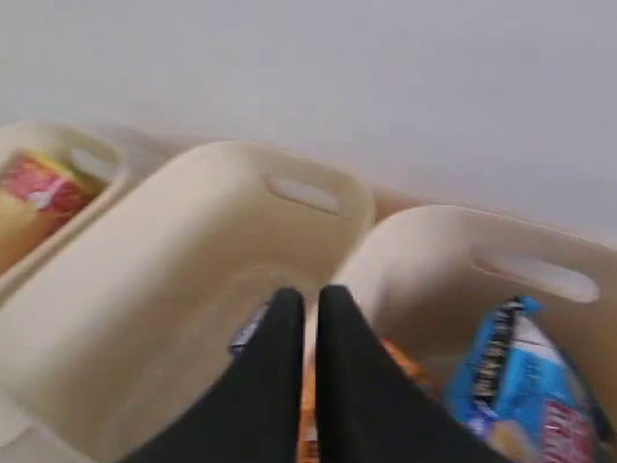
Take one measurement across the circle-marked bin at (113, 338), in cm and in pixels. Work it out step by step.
Real size ≈ 25.3 cm
Edges: (25, 413), (319, 164)
Size in pixels = sqrt((319 - 25)^2 + (413 - 164)^2) = 385 px
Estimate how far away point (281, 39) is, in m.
0.397
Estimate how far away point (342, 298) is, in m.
0.109
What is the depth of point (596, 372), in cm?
37.9
